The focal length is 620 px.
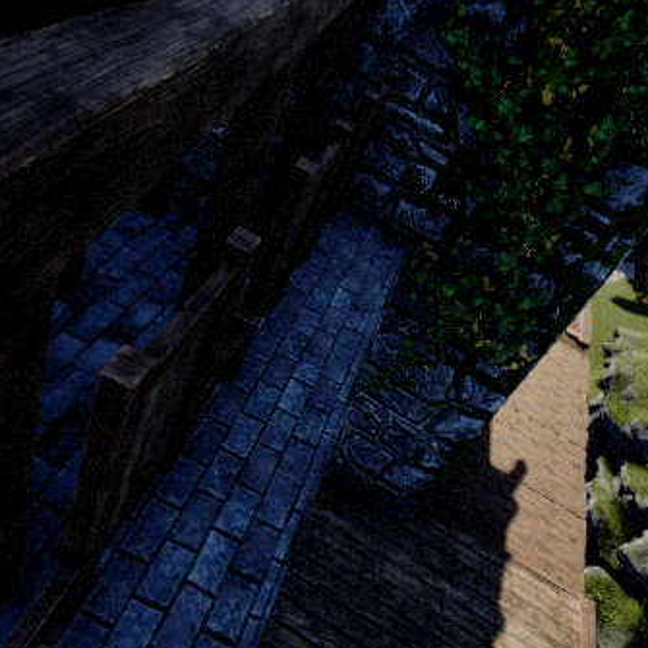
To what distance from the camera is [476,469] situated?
1095 cm

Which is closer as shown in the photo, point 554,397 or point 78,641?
point 78,641

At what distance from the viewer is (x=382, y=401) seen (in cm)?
855

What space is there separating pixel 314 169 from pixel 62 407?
2964 millimetres

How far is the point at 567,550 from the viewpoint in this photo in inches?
405

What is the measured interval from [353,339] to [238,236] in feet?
9.16

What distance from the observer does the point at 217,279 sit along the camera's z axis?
2736 millimetres

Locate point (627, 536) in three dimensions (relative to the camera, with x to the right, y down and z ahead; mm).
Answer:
(8330, 5859, 16899)

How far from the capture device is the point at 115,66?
1.43 meters

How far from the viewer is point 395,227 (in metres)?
7.23

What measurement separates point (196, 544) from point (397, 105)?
492 centimetres

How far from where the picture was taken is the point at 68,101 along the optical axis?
1227mm

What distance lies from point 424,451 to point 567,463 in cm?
479

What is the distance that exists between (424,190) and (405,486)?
4510 mm

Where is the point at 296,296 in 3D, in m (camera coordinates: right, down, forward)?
(-0.25, -0.24, 5.68)

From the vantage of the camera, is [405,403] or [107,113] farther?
[405,403]

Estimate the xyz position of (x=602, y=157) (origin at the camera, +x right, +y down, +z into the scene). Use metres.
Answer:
(2.70, -1.60, 6.04)

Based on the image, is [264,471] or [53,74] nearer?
[53,74]

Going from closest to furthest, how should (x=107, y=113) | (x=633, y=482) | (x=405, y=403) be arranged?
1. (x=107, y=113)
2. (x=405, y=403)
3. (x=633, y=482)

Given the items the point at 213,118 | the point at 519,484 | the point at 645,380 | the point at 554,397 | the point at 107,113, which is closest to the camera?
the point at 107,113

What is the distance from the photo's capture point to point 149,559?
335 cm

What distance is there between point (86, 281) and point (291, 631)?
477 cm

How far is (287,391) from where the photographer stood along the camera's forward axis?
4712mm
